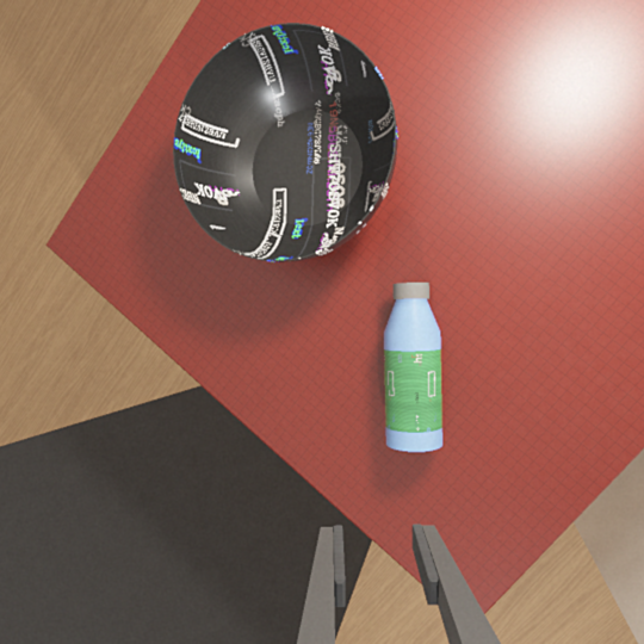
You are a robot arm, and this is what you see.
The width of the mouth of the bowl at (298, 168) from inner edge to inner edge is 18.0 cm.
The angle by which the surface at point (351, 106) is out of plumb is 46°.
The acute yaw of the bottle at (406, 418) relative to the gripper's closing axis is 89°.
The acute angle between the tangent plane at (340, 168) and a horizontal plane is 0°.
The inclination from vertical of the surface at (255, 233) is 39°.
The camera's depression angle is 75°.
